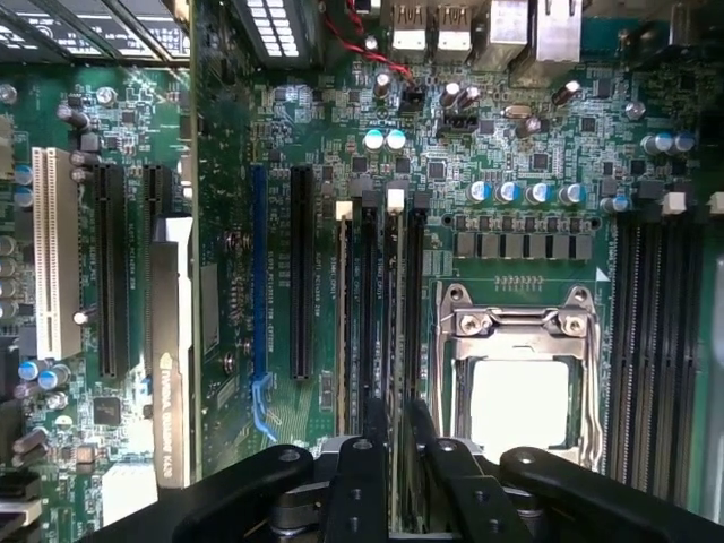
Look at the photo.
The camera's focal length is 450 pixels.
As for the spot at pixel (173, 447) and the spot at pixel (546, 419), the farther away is the spot at pixel (546, 419).
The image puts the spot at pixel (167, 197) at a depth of 188 mm.
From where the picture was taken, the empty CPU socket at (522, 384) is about 193 mm away.
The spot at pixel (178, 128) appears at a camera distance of 189 mm.
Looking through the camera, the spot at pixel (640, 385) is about 198 mm away.
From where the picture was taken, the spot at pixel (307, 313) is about 192 mm away.
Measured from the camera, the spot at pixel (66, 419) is 195 mm away.
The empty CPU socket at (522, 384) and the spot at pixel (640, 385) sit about 56 mm from each other.
